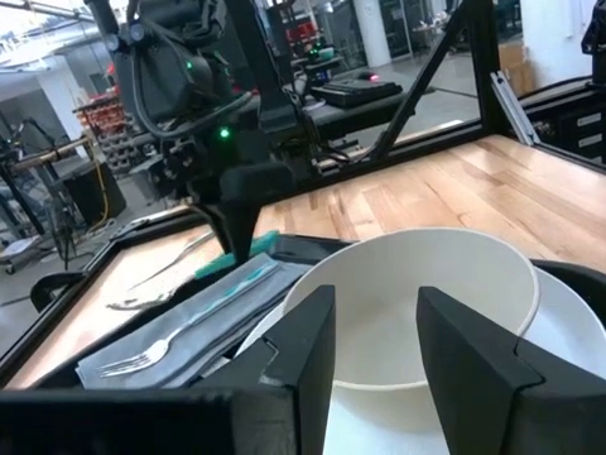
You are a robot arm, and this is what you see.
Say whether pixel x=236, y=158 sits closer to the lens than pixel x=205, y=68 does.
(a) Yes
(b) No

b

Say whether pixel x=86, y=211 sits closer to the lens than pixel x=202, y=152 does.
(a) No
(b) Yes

a

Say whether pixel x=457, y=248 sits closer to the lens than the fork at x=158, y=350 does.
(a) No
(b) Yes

b

